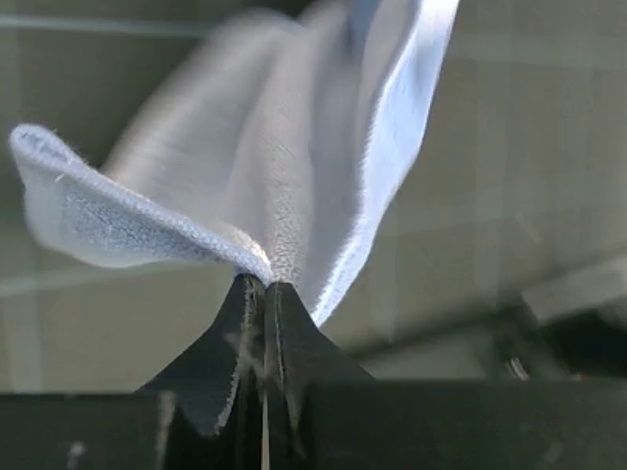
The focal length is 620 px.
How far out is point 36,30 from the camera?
9.51 inches

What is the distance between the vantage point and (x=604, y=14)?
501 mm

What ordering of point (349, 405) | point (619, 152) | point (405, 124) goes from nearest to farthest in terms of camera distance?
point (349, 405)
point (405, 124)
point (619, 152)

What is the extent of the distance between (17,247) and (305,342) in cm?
18.9

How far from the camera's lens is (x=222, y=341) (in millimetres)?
103

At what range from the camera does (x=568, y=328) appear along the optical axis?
0.505 meters

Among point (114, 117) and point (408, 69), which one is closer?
point (408, 69)

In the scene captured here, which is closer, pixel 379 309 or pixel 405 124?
pixel 405 124

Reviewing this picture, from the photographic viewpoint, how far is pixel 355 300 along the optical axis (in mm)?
373

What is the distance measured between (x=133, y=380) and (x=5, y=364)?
0.196ft

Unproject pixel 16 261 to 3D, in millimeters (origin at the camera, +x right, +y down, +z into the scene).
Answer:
(-124, 11, 249)

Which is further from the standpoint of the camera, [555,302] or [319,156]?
[555,302]

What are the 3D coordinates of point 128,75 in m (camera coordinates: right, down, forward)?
(-0.082, -0.071, 0.268)

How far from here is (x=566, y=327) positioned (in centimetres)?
50.5

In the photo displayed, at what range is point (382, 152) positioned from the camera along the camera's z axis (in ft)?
0.744

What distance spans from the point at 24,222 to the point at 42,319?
0.043m

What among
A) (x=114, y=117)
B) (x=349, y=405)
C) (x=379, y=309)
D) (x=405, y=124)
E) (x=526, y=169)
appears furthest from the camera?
(x=526, y=169)

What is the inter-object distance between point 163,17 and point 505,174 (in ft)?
0.903

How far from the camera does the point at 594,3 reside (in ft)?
1.610

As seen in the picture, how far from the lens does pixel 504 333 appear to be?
467 mm

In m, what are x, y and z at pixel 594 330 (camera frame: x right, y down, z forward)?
(0.220, 0.075, 0.492)

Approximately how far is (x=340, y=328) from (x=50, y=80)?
8.32 inches

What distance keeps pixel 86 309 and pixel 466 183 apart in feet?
0.870
